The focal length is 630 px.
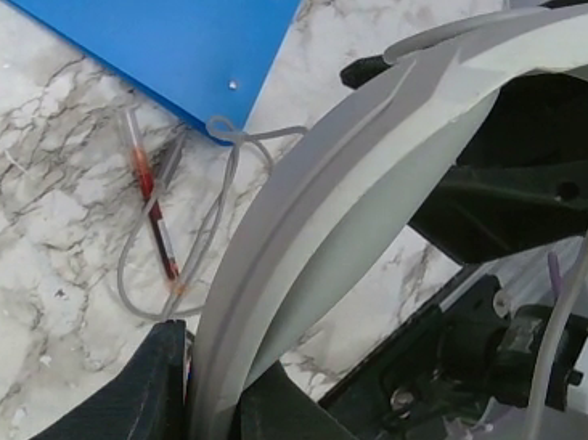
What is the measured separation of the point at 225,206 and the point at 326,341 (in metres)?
0.16

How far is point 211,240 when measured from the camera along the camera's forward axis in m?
0.50

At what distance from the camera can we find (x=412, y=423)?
63.2 cm

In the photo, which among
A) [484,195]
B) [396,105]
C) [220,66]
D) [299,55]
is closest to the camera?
[396,105]

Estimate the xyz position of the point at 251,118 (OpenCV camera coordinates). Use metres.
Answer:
(-0.036, -0.084, 0.529)

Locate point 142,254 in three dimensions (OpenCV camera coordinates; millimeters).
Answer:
(-114, 26, 465)

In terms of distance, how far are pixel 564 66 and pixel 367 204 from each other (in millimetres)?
40

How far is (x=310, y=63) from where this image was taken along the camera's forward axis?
568 millimetres

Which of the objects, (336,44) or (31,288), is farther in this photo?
(336,44)

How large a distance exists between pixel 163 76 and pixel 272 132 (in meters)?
0.11

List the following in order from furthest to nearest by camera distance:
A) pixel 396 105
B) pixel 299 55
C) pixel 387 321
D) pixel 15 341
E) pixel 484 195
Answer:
1. pixel 387 321
2. pixel 299 55
3. pixel 15 341
4. pixel 484 195
5. pixel 396 105

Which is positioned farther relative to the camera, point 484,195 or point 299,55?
point 299,55

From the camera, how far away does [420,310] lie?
0.65 meters

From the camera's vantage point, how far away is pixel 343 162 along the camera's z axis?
100 millimetres

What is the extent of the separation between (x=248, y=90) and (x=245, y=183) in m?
0.07

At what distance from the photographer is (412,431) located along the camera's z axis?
0.64 metres

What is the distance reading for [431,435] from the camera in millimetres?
656

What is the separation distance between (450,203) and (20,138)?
0.29 meters

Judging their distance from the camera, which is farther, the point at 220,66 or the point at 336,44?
the point at 336,44

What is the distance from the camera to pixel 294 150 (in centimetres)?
11.5

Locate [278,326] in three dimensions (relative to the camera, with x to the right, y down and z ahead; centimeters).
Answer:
(-0.3, 1.8, 10.4)

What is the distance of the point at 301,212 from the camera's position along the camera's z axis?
0.10 metres
